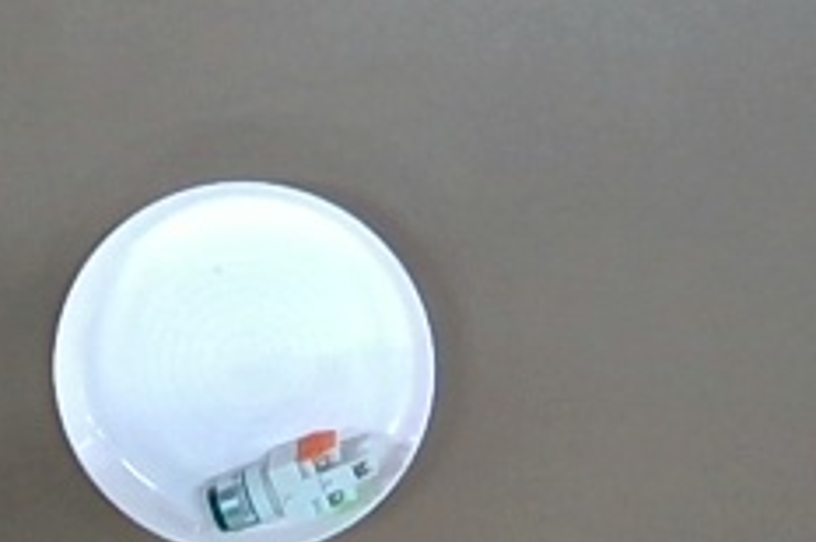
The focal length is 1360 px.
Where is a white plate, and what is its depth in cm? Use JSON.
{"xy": [239, 319], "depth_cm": 66.9}
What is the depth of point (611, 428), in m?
0.674
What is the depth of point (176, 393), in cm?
67.3
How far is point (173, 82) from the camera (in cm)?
66.1
